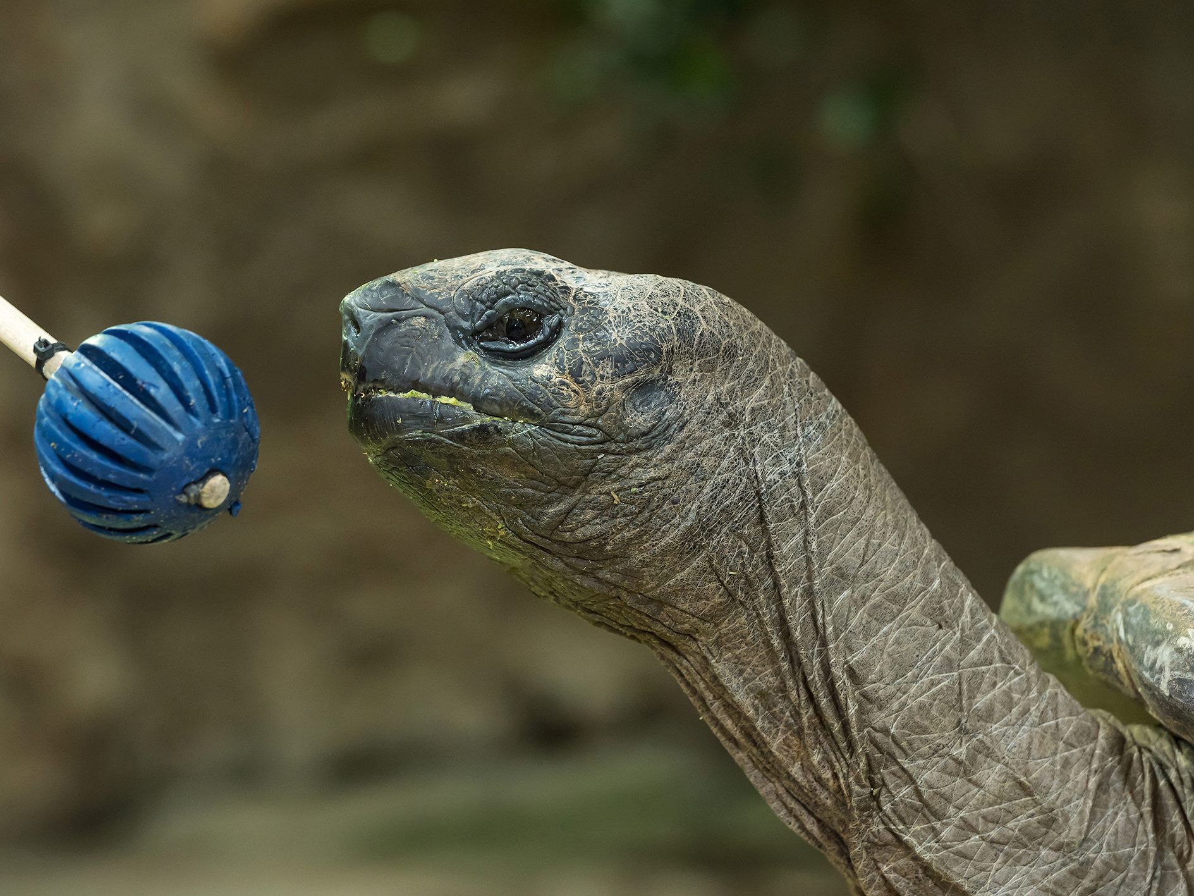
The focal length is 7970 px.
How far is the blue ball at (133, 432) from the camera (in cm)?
265.2
